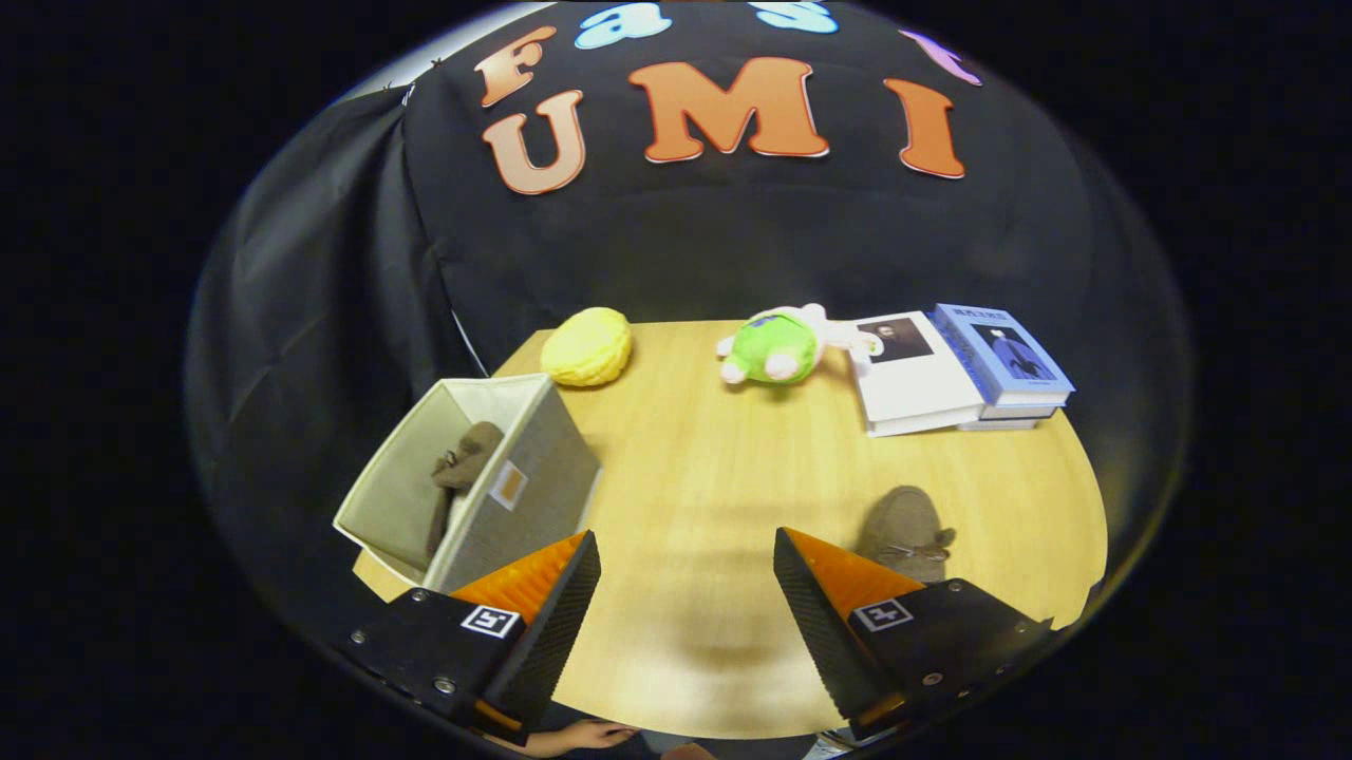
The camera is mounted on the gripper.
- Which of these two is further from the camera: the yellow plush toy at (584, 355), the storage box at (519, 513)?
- The yellow plush toy is deeper.
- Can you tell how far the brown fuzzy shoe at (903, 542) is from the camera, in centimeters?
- About 20.3 centimeters.
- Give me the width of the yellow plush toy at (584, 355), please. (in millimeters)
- It measures about 144 millimeters.
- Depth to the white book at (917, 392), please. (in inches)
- 14.4 inches, roughly.
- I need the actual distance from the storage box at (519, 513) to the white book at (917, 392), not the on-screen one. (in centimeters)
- Just about 46.2 centimeters.
